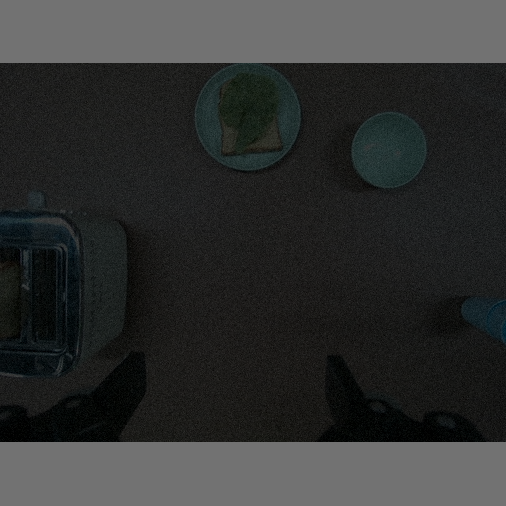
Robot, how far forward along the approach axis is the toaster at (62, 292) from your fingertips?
0.278 metres in the pointing direction.
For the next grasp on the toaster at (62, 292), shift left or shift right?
For the toaster at (62, 292), it's left.
